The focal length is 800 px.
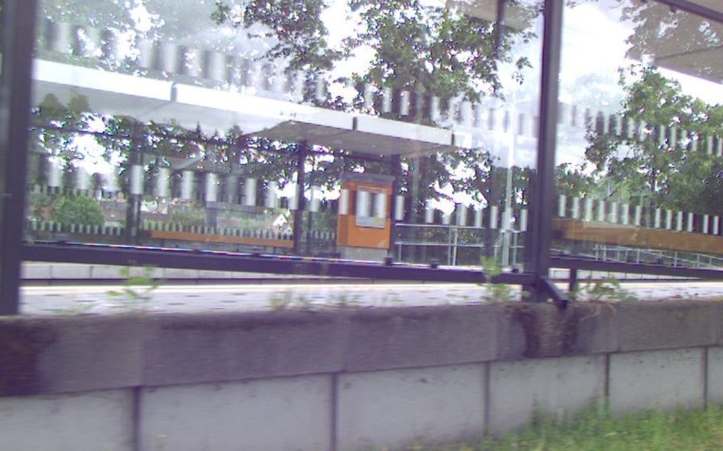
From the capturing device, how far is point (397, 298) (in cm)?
563

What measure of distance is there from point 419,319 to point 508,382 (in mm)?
998

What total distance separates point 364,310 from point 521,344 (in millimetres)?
1319

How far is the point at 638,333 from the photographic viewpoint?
20.2 ft

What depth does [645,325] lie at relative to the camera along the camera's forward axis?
6206 millimetres

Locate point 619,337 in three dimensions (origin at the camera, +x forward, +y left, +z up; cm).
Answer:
(604, -192, -81)

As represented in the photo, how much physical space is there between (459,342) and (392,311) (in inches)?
22.9

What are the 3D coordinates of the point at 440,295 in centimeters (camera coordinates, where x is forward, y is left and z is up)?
(590, -57, -50)

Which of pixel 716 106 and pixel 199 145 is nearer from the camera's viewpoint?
pixel 199 145

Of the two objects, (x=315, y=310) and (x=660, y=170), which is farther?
(x=660, y=170)

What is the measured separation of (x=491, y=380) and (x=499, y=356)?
167mm

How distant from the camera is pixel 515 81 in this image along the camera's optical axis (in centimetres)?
3471

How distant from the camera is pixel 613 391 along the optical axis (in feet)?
20.0

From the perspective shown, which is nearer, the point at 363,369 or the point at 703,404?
the point at 363,369

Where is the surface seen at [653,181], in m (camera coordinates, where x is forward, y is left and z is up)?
(46.60, -16.73, 2.40)

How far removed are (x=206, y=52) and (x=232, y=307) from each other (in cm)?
136

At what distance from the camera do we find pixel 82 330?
12.6ft

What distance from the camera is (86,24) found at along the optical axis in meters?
3.95

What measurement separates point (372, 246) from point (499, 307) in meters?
12.5

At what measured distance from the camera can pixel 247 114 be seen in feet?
49.6

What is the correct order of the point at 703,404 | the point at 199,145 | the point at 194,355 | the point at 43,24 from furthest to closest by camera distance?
the point at 199,145
the point at 703,404
the point at 194,355
the point at 43,24

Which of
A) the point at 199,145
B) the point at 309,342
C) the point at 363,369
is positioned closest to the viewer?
the point at 309,342

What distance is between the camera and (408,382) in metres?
5.06
